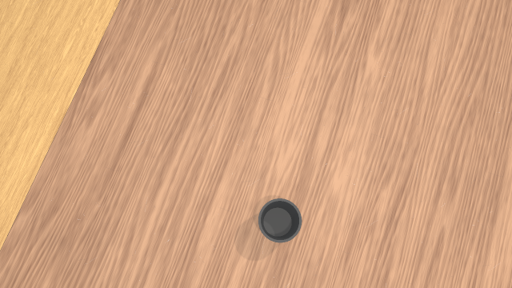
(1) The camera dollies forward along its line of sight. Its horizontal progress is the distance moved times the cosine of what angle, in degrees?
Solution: 77°
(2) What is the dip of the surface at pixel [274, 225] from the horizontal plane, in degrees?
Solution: 0°
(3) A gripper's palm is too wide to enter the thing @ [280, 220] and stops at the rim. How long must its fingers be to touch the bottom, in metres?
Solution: 0.057 metres
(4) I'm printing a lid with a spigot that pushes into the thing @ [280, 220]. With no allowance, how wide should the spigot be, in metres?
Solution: 0.051 metres
